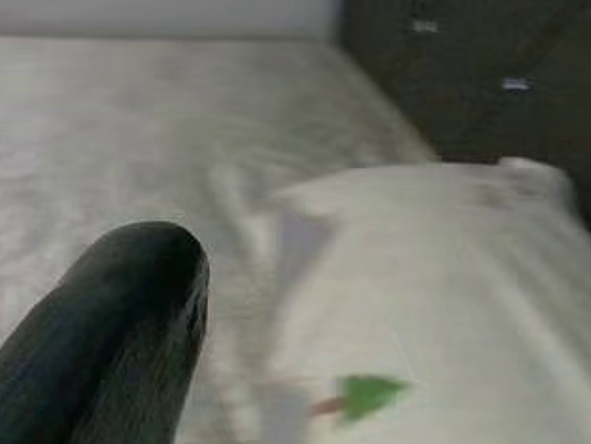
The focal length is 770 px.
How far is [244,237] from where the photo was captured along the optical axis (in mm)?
892

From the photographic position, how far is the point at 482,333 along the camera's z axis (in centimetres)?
49.9

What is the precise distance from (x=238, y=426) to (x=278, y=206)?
201mm

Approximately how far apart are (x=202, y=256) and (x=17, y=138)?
102.4cm

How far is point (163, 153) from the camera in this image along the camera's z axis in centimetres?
105.7

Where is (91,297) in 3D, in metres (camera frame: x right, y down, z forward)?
(-0.020, 0.008, 0.081)

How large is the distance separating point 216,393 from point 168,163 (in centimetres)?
43.3

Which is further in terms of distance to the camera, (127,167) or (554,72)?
(127,167)

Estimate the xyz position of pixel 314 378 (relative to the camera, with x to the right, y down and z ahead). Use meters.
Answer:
(0.014, 0.102, 0.505)

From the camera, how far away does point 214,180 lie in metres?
1.005

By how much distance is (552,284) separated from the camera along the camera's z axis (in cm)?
56.9

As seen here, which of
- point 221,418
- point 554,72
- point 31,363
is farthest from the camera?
point 554,72

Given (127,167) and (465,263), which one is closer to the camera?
(465,263)

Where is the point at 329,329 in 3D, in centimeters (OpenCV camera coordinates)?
(2.5, 7.4, 52.8)

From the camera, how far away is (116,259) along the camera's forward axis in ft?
0.294

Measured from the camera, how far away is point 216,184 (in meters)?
0.995

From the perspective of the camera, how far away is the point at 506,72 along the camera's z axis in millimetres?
910

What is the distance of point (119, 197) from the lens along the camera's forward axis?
0.949m

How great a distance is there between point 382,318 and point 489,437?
114 mm

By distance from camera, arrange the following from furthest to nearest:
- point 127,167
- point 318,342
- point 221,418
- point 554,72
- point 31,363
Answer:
point 127,167 > point 554,72 > point 221,418 > point 318,342 > point 31,363

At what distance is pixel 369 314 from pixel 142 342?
1.470 ft

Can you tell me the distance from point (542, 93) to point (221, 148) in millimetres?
449
